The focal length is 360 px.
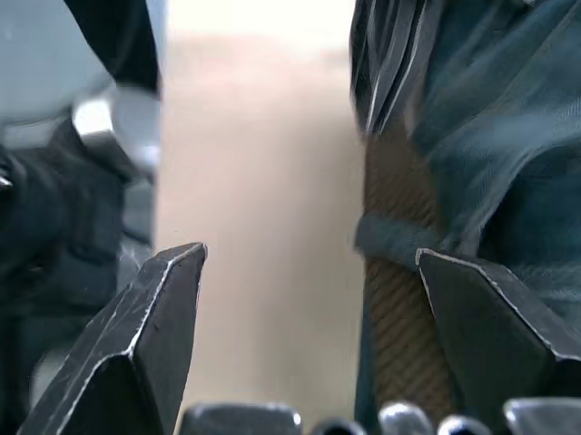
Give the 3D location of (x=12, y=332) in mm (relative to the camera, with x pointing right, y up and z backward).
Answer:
(-212, -87, -261)

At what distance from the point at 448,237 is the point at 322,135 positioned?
0.11 m

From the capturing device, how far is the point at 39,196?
25.1cm

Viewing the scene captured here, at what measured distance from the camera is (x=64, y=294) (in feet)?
0.90

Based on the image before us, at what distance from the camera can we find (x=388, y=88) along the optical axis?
0.13 meters

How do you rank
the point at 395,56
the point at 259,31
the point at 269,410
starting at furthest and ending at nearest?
the point at 259,31, the point at 395,56, the point at 269,410

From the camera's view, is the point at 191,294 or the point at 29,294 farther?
the point at 29,294

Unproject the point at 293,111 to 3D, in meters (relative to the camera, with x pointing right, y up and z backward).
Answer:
(0.000, 0.059, -0.202)

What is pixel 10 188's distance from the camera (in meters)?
0.23

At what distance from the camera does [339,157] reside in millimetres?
189

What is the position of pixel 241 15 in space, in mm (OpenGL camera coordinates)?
(-34, 132, -231)

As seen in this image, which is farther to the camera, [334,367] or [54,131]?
[54,131]

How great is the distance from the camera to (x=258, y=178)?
0.19 metres

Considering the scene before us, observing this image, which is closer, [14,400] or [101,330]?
[101,330]

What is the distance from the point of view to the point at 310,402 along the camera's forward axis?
0.15 metres

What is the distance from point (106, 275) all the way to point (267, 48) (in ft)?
0.76

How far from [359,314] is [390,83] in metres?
0.10

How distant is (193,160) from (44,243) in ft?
0.49

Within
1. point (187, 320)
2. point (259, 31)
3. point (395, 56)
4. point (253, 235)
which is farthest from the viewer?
point (259, 31)

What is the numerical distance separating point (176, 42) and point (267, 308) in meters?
0.18

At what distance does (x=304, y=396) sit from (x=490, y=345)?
0.10 meters

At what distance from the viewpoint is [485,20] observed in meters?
0.14

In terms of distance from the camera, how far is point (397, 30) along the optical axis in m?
0.12
